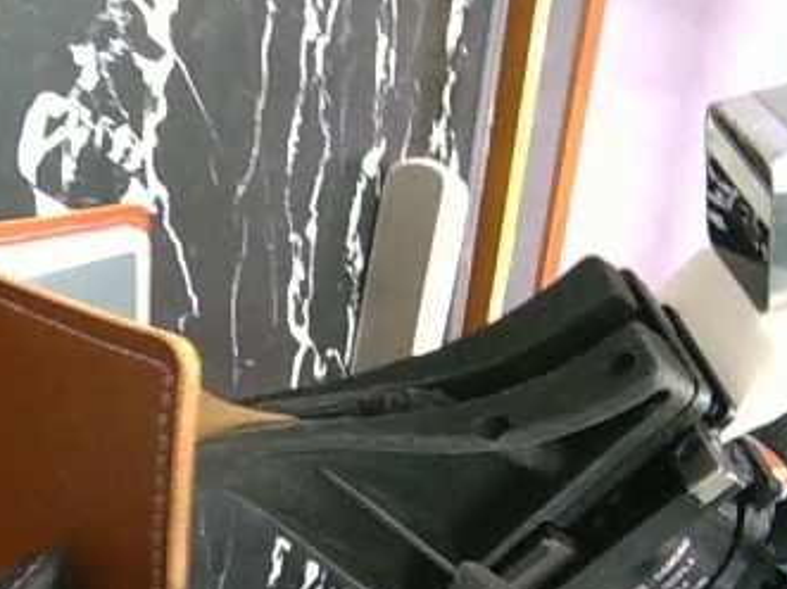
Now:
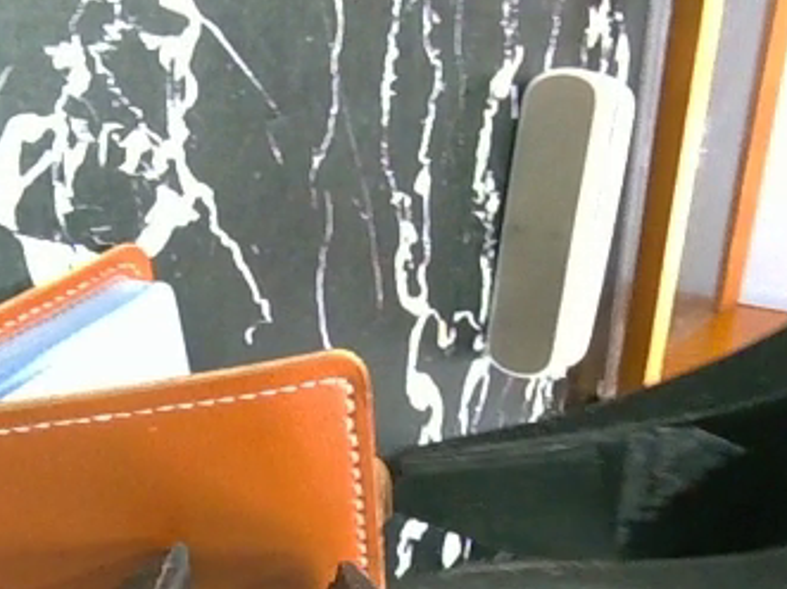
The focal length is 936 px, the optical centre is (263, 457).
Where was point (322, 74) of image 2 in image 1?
[249, 121]
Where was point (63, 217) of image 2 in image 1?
[66, 183]
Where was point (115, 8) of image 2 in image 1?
[119, 29]
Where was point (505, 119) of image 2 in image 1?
[371, 195]
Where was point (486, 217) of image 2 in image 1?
[353, 272]
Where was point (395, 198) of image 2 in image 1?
[291, 237]
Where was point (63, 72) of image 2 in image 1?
[79, 68]
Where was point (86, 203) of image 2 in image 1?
[83, 176]
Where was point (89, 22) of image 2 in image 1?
[100, 34]
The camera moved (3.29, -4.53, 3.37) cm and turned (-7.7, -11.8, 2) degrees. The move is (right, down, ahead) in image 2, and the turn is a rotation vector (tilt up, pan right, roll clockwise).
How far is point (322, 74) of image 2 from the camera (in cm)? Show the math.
Match in image 1: (249, 121)
Lens distortion: small
Corrected for the turn = (249, 121) rotated by (7.7, 11.8, -2) degrees = (434, -40)
Disparity in y = -40 - 74 = -114 px
Pixels from centre = -40 - 457 = -497 px
Depth = (focal length · move down - pixels from centre · move ahead) / disparity = (936 · (-4.53) - (-497) · 3.37) / (-114) = (-4240.08 - (-1674.89)) / (-114) = -2565.19 / (-114) = 22.5 cm
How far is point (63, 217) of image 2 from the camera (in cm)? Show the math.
Match in image 1: (66, 183)
Lens distortion: small
Corrected for the turn = (66, 183) rotated by (7.7, 11.8, -2) degrees = (245, 52)
Disparity in x = 245 - 63 = 182 px
Pixels from centre = 245 - 263 = -18 px
Depth = (focal length · move right - pixels from centre · move ahead) / disparity = (936 · 3.29 - (-18) · 3.37) / 182 = (3079.44 - (-60.66)) / 182 = 3140.1 / 182 = 17.3 cm
